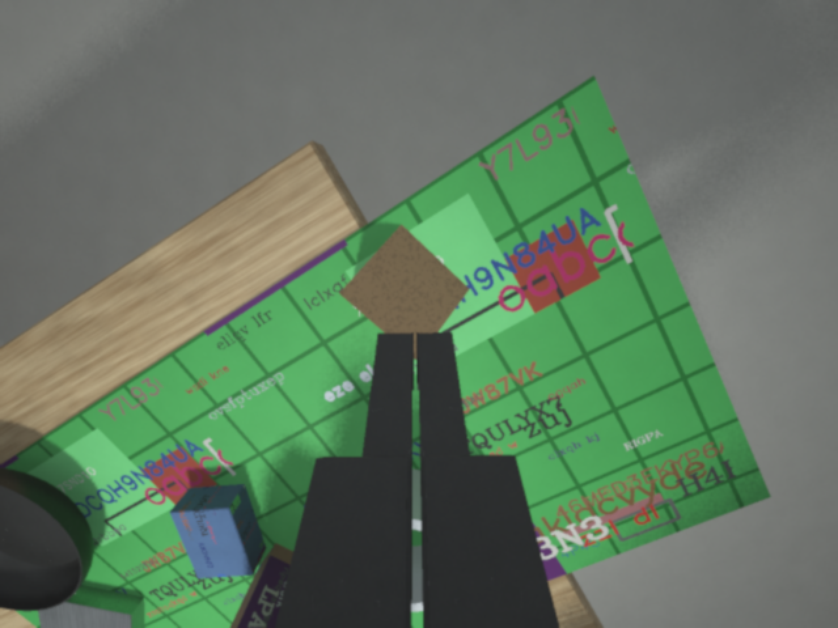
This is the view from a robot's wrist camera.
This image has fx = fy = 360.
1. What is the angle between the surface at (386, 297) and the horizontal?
Approx. 36°.
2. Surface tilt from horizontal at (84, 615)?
Approx. 0°.
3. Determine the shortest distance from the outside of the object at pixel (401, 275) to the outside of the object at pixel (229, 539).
Approx. 0.200 metres.
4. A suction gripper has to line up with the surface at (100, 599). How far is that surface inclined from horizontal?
Approx. 90°.
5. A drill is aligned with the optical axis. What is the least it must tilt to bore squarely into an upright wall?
Approx. 72°.
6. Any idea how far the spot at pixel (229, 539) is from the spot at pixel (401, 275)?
Approx. 0.260 metres.
